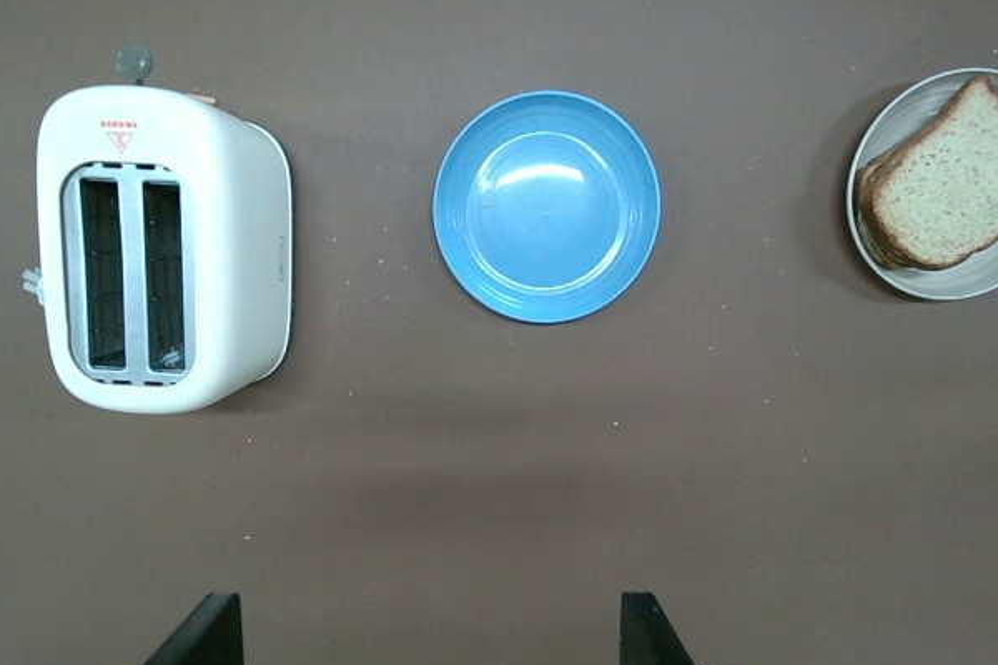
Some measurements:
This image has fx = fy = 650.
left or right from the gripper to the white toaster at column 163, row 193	left
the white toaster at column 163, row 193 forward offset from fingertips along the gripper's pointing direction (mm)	299
